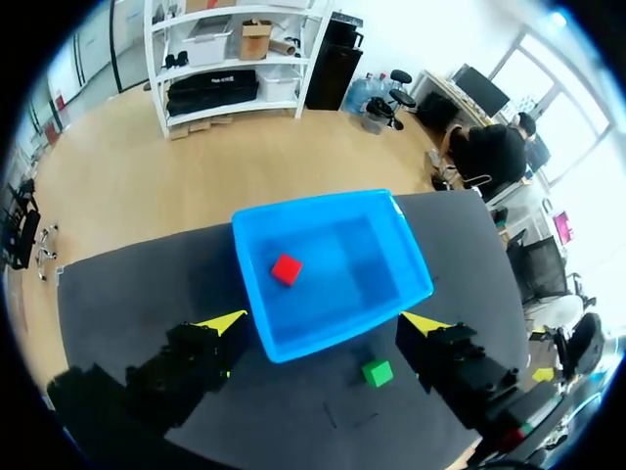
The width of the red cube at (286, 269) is 3cm.
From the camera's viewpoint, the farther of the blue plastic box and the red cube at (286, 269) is the blue plastic box.
